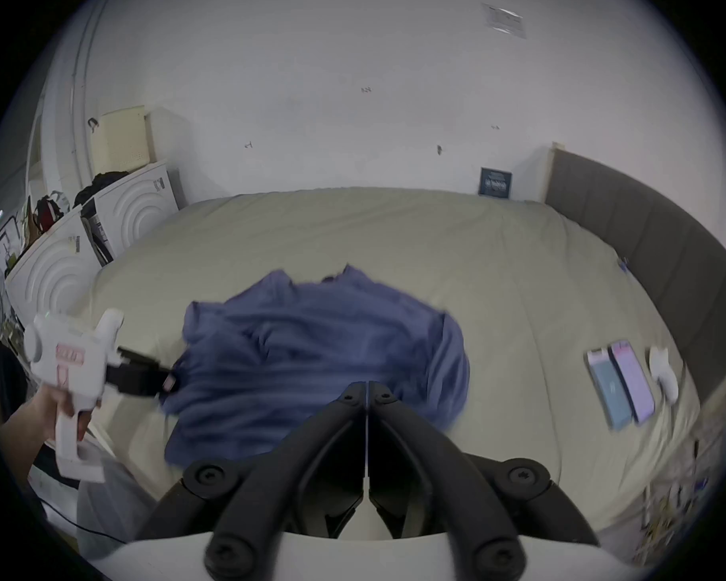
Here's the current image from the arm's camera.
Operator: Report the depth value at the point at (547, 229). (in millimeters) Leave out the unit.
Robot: 574
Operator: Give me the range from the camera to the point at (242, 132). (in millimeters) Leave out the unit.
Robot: 916
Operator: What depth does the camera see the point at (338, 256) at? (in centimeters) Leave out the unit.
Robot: 47.6
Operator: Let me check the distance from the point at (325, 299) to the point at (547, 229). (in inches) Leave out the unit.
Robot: 29.4
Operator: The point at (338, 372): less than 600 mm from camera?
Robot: Yes.
